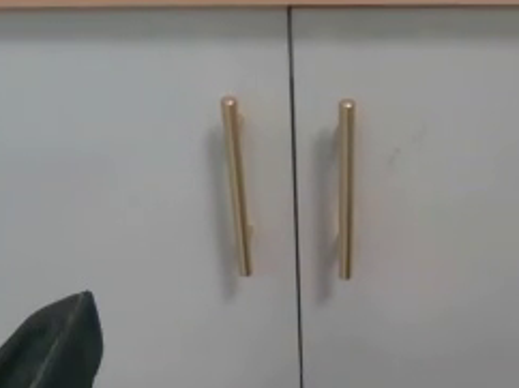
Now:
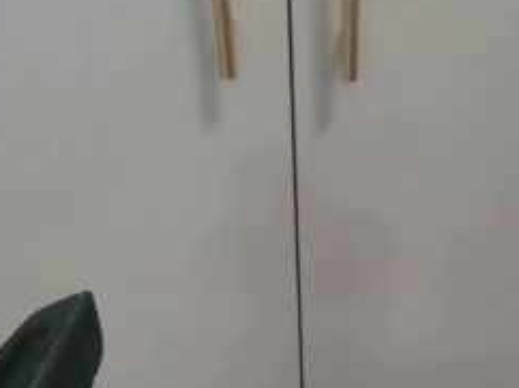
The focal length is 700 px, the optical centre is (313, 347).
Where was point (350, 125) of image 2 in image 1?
[346, 299]
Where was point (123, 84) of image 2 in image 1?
[157, 270]
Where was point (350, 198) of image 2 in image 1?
[346, 350]
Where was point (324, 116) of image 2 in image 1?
[325, 293]
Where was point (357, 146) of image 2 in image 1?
[351, 314]
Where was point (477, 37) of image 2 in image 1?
[450, 240]
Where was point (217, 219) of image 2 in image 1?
[234, 364]
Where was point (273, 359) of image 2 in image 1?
out of view
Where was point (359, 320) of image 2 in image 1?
out of view
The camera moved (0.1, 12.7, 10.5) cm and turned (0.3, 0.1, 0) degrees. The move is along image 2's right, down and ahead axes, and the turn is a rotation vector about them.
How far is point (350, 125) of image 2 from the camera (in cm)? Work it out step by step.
Same point in image 1: (346, 299)
Lens distortion: small
Corrected for the turn = (346, 299) rotated by (-0.3, -0.1, 0) degrees = (345, 303)
Parallax in y = 303 − 125 = 178 px
Pixels from centre = 303 − 347 = -44 px
Depth = (focal length × move down − pixels from centre × move ahead) / parallax = (700 × 12.7 − (-44) × 10.5) / 178 = (8890 − (-462)) / 178 = 9352 / 178 = 52.5 cm
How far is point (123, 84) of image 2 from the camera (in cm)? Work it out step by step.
Same point in image 1: (157, 270)
Lens distortion: small
Corrected for the turn = (157, 270) rotated by (-0.3, -0.1, 0) degrees = (156, 274)
Parallax in y = 274 − 84 = 190 px
Pixels from centre = 274 − 347 = -73 px
Depth = (focal length × move down − pixels from centre × move ahead) / parallax = (700 × 12.7 − (-73) × 10.5) / 190 = (8890 − (-766.5)) / 190 = 9656.5 / 190 = 50.8 cm
